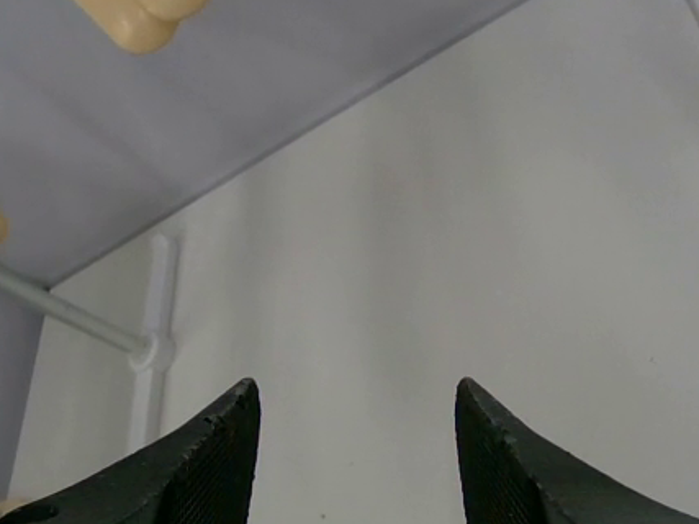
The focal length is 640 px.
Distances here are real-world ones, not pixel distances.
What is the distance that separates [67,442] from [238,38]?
1.891 feet

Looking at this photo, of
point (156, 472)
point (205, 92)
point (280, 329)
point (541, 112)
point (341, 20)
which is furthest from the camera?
point (205, 92)

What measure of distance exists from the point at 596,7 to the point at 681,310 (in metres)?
0.359

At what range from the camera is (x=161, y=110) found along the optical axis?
0.864m

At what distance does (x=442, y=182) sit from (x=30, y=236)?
0.710 m

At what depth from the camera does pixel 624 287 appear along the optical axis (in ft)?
1.663

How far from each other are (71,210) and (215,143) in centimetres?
27.0

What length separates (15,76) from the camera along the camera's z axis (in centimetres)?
81.3

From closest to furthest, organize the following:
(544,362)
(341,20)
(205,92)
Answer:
1. (544,362)
2. (341,20)
3. (205,92)

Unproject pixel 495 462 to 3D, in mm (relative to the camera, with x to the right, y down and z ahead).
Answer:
(23, 32, 98)

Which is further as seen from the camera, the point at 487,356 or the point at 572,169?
the point at 572,169

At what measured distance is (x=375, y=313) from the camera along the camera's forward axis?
650mm

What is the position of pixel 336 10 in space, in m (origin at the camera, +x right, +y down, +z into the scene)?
(-0.015, -0.293, 0.767)

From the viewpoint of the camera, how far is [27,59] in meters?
0.795

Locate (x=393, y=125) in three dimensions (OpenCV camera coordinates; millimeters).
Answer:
(53, -162, 775)

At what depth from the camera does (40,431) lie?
3.021 ft

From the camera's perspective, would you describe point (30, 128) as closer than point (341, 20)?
No

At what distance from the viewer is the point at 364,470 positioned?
22.41 inches

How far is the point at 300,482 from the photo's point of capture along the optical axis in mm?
605

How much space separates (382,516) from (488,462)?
471 millimetres

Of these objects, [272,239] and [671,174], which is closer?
[671,174]

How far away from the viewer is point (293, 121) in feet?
2.909

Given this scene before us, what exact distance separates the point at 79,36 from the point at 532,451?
2.678 feet
